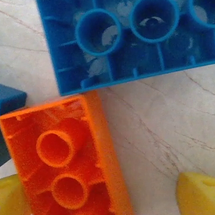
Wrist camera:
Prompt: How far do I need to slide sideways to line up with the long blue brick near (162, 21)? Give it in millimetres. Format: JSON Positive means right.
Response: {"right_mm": 20}

